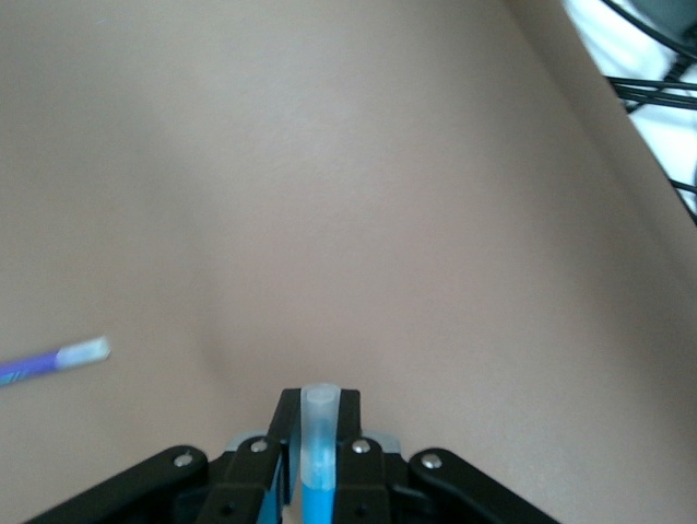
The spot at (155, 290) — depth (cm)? about 35.3 cm
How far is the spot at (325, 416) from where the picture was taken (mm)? about 149 mm
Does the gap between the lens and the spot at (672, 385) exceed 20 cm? yes
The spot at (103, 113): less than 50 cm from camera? yes
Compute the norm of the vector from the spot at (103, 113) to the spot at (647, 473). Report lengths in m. about 0.564 m
